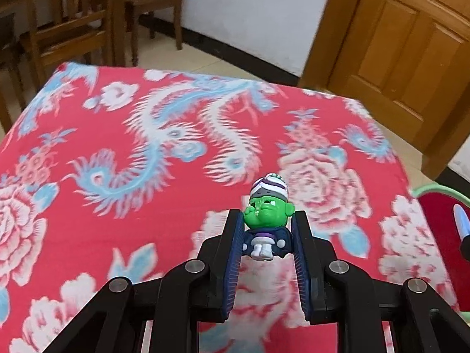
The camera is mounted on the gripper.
will need to grip the figurine, how wide is it
(in m)
=> To fit around the figurine, the fingers should spread 0.022 m.
